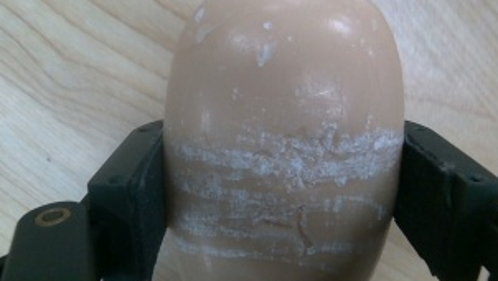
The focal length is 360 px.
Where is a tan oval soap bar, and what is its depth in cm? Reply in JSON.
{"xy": [284, 121], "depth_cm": 6.7}
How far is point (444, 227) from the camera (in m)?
0.071
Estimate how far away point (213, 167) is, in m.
0.072
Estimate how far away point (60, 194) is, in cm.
12.1
